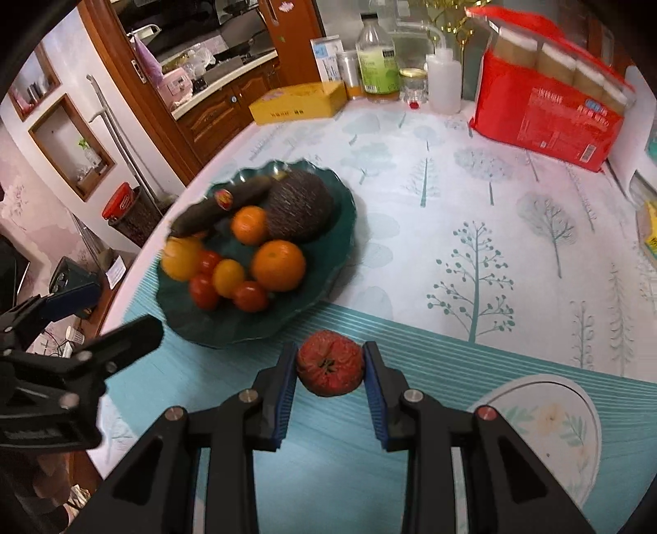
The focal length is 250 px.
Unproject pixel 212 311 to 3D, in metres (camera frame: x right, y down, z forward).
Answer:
(-0.114, 0.027, 0.226)

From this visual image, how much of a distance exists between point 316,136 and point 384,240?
9.69 inches

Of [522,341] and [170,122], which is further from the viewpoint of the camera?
[170,122]

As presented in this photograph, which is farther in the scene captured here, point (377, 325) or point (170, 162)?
point (170, 162)

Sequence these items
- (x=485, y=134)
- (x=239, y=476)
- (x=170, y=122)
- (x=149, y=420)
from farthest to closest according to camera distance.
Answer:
(x=170, y=122)
(x=485, y=134)
(x=149, y=420)
(x=239, y=476)

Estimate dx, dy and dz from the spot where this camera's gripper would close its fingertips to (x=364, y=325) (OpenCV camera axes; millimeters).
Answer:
(27, -3, 70)

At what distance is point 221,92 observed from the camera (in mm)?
986

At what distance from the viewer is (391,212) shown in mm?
249

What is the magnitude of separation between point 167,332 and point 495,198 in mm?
403

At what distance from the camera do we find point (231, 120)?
1.13 meters

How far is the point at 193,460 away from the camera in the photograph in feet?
0.19

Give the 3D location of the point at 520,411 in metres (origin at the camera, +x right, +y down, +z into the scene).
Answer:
(0.149, 0.101, 0.134)

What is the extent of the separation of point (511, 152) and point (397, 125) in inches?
7.34

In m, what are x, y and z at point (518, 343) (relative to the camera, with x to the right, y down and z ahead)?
(0.156, 0.050, 0.160)

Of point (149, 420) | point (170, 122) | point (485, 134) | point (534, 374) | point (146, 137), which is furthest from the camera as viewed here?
point (146, 137)

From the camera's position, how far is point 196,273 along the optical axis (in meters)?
0.24

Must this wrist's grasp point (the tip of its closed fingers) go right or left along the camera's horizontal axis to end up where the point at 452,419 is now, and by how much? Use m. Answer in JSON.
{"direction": "right", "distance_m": 0.041}

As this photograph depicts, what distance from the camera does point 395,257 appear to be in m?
0.22

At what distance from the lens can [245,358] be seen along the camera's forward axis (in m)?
0.20

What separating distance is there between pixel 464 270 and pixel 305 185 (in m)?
0.16

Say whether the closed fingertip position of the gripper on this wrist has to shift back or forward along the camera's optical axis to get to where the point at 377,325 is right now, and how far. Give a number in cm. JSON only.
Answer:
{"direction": "forward", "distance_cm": 6.7}

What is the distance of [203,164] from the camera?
1.07 m

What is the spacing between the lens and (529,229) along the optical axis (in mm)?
205

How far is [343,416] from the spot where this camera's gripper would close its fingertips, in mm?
74

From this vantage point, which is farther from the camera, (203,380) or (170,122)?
(170,122)

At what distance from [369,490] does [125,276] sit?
1286 mm

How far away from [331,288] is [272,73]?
1.81 metres
